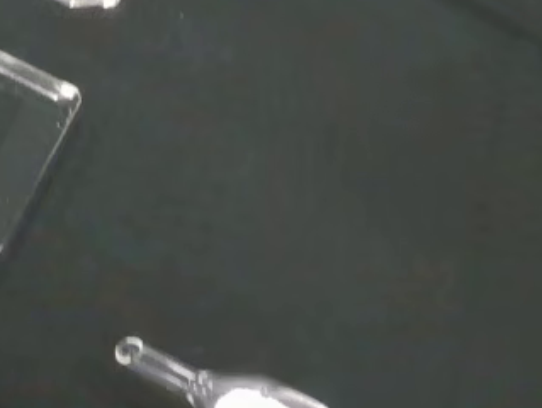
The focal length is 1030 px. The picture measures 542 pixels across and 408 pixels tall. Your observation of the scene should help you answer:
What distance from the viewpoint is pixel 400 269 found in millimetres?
530

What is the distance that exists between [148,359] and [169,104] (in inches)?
5.14

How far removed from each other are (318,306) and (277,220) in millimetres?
47

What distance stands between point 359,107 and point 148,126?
0.403 ft

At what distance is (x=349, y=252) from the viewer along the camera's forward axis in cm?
52.2

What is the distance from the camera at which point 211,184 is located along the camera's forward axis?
1.660ft

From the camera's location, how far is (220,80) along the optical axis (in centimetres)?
53.3

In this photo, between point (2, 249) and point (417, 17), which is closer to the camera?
point (2, 249)

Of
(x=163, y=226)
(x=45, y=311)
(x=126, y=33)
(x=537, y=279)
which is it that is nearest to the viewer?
(x=45, y=311)

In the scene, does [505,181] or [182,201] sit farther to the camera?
[505,181]

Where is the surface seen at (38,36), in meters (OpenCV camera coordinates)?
(-0.113, -0.082, 0.500)

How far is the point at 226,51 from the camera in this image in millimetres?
542

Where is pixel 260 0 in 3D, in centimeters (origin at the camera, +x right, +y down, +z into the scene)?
(-0.6, -11.2, 56.5)

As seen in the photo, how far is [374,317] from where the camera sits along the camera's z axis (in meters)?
0.513

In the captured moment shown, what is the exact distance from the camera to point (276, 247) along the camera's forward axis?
19.92 inches

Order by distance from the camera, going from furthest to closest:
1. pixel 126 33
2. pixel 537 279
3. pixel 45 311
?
pixel 537 279 > pixel 126 33 > pixel 45 311

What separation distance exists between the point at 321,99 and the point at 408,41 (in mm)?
77

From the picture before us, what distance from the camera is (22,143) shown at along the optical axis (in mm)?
474

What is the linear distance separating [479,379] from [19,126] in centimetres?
25.5

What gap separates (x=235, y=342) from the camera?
478 millimetres

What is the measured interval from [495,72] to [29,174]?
0.948 ft

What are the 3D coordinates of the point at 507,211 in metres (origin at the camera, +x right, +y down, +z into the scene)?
(0.129, 0.004, 0.574)
